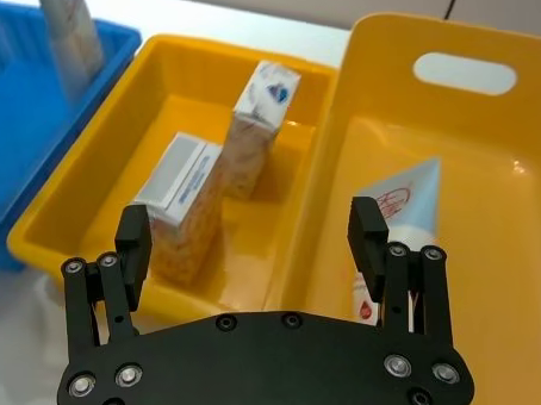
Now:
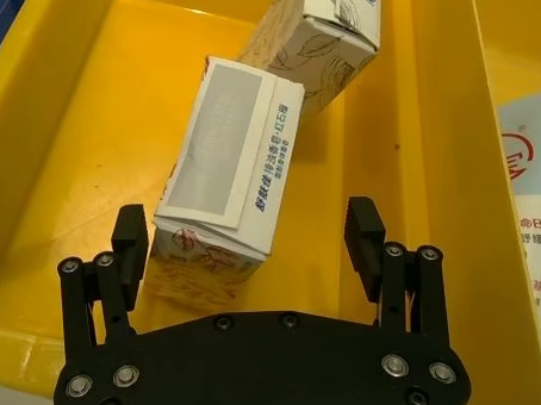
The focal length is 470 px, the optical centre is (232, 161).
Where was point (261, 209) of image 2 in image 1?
[181, 202]
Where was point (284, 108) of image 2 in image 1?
[207, 158]
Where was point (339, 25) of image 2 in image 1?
[253, 116]
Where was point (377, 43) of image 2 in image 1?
[277, 126]
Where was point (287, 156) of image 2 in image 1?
[202, 181]
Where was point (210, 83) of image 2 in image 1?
[171, 145]
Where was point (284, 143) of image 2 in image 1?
[202, 174]
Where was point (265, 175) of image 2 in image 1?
[187, 188]
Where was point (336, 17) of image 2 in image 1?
[252, 111]
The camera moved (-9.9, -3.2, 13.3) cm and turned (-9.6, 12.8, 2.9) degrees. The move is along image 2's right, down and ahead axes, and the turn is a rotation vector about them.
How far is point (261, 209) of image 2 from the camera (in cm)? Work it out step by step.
Same point in image 1: (181, 202)
Lens distortion: small
Without the rotation = (181, 202) rotated by (9.6, -12.8, -2.9) degrees = (70, 128)
Disparity in x = 70 - 261 = -191 px
Pixels from centre = 70 - 232 = -162 px
Depth = (focal length * move right - pixels from centre * move ahead) / disparity = (470 * (-9.9) - (-162) * 13.3) / (-191) = (-4653 - (-2154.6)) / (-191) = -2498.4 / (-191) = 13.1 cm
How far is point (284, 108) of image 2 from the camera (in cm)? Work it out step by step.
Same point in image 1: (207, 158)
Lens distortion: small
Without the rotation = (207, 158) rotated by (9.6, -12.8, -2.9) degrees = (95, 81)
Disparity in x = 95 - 284 = -189 px
Pixels from centre = 95 - 232 = -137 px
Depth = (focal length * move right - pixels from centre * move ahead) / disparity = (470 * (-9.9) - (-137) * 13.3) / (-189) = (-4653 - (-1822.1)) / (-189) = -2830.9 / (-189) = 15.0 cm
